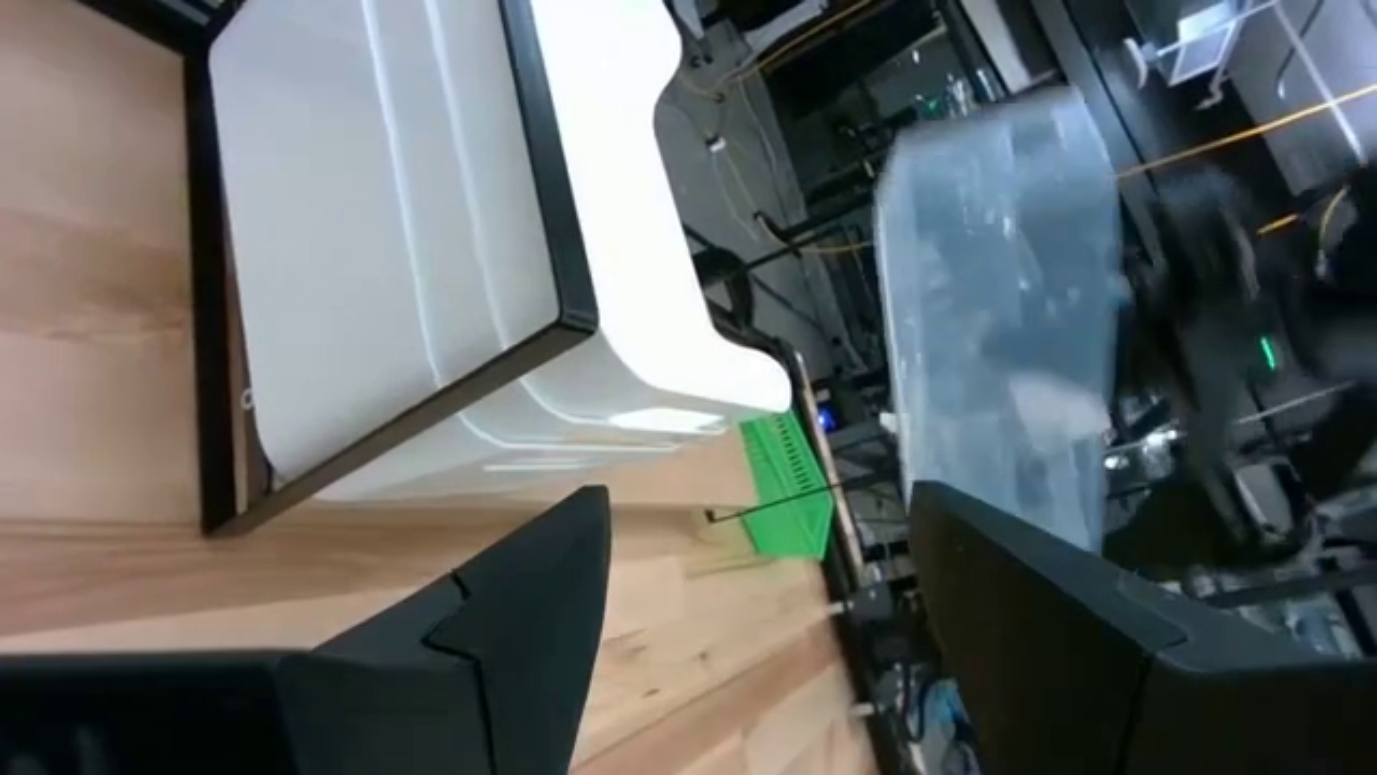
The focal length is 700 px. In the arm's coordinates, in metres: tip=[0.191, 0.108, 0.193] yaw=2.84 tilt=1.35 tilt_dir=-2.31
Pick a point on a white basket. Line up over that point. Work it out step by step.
White basket: pixel (409, 237)
Going straight down, the gripper lands at: (47, 720)
Gap right in the image ~ -0.032 m (measured parallel to the ground, though from here the point appears right of the landing spot)
Gap up in the image ~ 0.084 m
Image right, in the arm's axes = (cos(yaw), sin(yaw)) = (cos(2.84), sin(2.84)) = (-0.955, 0.297)
Image up, in the arm's axes = (-sin(yaw), cos(yaw)) = (-0.297, -0.955)
Move = gap right * image right + gap up * image up = -0.032 * (-0.955, 0.297) + 0.084 * (-0.297, -0.955) = (0.006, -0.090) m
New position = tip + move = (0.191, 0.108) + (0.006, -0.090) = (0.197, 0.018) m
Length of the move = sqrt(0.006**2 + (-0.090)**2) = 0.090 m
Lined up before moving (within 0.02 m)? 0.090 >= 0.02, so no
